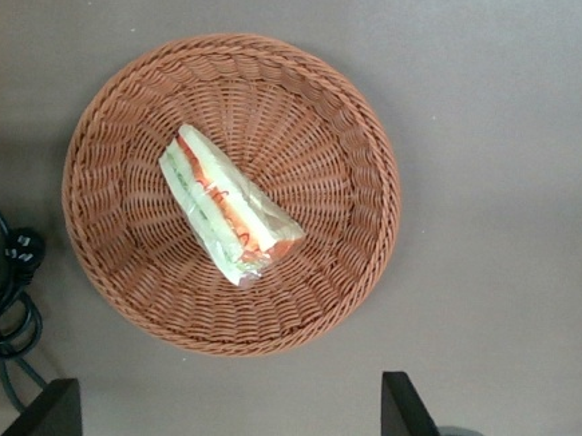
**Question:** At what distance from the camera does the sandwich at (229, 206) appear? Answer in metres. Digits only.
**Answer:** 0.406

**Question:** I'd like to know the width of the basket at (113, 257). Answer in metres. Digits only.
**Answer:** 0.291

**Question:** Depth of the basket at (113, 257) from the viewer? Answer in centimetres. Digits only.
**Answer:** 48.0

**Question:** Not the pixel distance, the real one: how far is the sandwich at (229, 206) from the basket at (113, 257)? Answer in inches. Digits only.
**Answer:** 5.8

